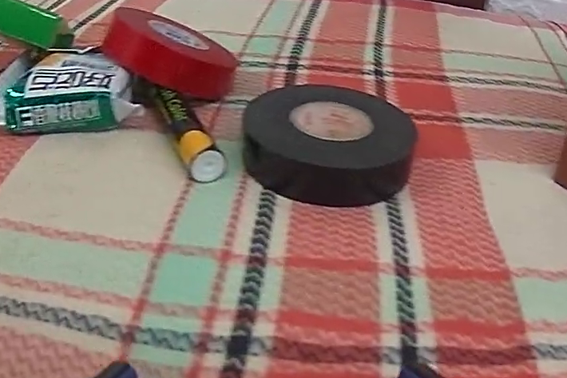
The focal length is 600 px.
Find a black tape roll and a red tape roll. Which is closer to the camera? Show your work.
Black tape roll: at (315, 143), depth: about 23.5 cm
Red tape roll: at (172, 56), depth: about 26.6 cm
Compare the depths: 23.5 < 26.6
Closer to the camera: black tape roll
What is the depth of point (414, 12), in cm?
41.4
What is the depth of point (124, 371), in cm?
12.6
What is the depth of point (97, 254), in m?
0.199
